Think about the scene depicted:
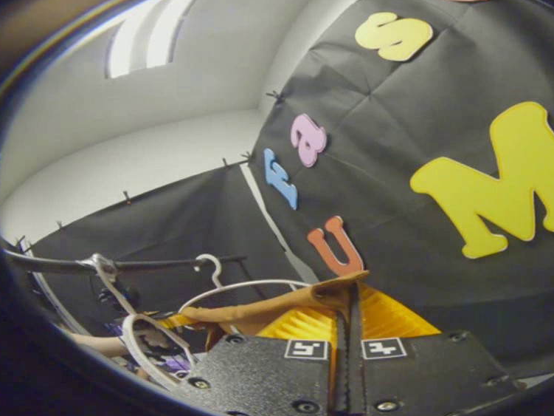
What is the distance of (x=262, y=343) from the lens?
0.07 metres

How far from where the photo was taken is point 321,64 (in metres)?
0.56

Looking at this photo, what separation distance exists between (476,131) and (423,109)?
12.7cm

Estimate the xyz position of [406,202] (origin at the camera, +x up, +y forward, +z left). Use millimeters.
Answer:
(17, 485, -316)

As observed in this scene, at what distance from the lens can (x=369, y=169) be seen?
0.56 meters

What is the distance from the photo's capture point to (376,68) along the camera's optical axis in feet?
1.31

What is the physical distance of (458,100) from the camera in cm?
26.0

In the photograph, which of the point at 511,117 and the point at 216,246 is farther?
the point at 216,246

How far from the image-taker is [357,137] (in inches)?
21.73

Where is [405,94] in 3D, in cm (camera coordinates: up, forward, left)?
(29.2, 36.4, -25.2)

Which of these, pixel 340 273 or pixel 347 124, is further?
pixel 340 273

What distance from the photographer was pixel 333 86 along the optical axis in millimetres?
560

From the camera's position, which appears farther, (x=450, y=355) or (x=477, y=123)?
(x=477, y=123)

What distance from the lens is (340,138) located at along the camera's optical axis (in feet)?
2.00

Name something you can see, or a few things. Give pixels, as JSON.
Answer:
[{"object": "black rail", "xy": [157, 265]}]

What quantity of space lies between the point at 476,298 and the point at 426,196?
0.35 metres

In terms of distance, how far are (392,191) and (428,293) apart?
0.38 m

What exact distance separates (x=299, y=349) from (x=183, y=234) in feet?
4.36
